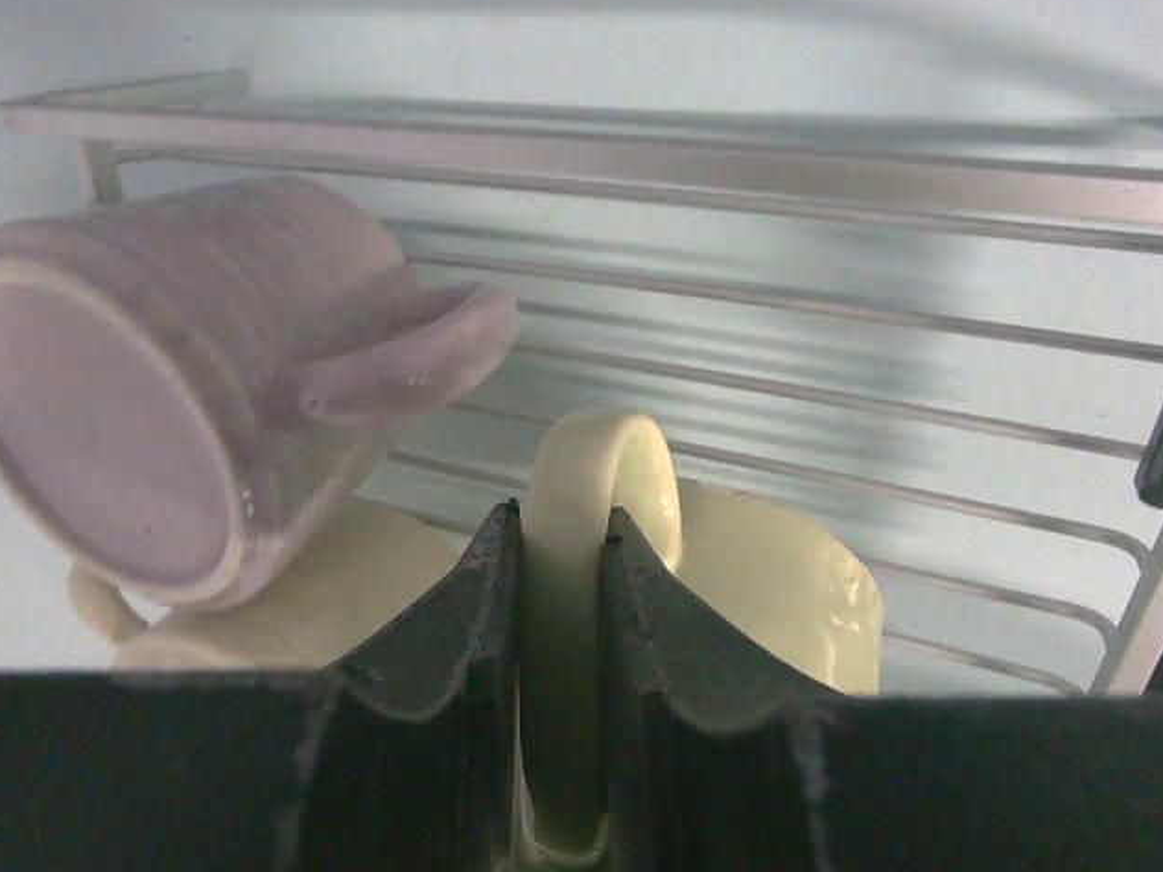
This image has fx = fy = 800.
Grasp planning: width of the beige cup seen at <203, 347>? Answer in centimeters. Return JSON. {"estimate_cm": 11.7}
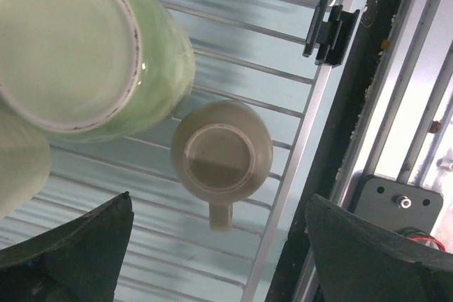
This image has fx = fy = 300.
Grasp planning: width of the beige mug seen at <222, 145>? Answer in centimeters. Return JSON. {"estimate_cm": 5.7}
